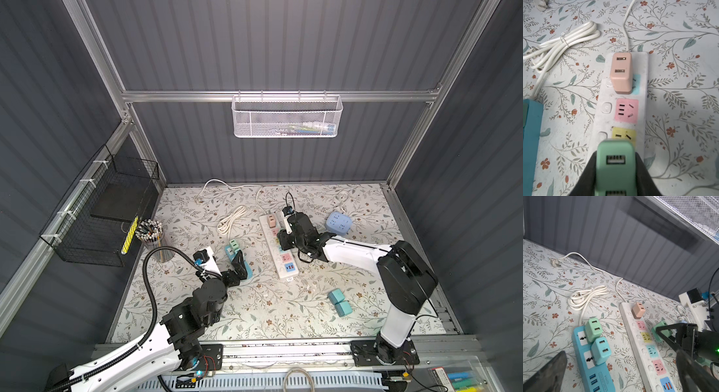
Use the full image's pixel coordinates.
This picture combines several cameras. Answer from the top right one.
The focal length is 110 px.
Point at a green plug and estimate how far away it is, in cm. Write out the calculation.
Location: (615, 166)
Endpoints: (595, 167), (635, 167)
Size in the image = 635 - 595 = 40 px
Physical size ~ 2.6 cm
Depth = focal length * physical size / size in the image = 110 * 2.6 / 40 = 7.2 cm
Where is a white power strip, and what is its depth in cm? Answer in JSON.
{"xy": [600, 122], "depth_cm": 16.7}
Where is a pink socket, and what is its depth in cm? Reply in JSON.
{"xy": [626, 109], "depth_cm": 16.6}
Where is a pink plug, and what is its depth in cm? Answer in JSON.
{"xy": [620, 72], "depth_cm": 13.6}
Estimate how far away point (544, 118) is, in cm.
22.1
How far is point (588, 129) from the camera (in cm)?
19.7
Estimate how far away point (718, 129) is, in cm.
16.2
